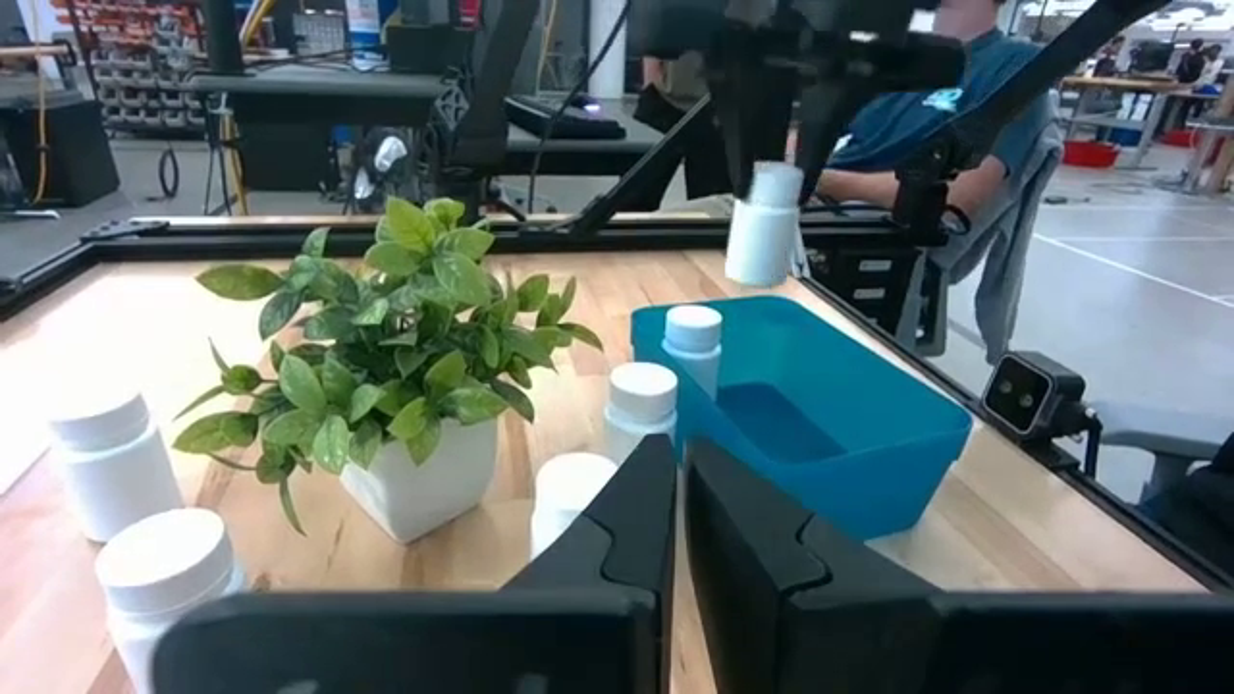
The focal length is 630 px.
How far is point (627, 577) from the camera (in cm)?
6.0
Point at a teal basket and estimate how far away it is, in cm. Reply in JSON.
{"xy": [830, 421], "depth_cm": 43.6}
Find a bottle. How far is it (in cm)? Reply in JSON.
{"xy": [164, 565], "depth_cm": 19.4}
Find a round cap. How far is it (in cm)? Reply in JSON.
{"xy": [641, 382], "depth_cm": 32.6}
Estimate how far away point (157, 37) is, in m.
3.557
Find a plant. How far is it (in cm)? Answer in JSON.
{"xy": [417, 353], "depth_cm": 25.0}
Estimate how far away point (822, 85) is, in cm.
33.5
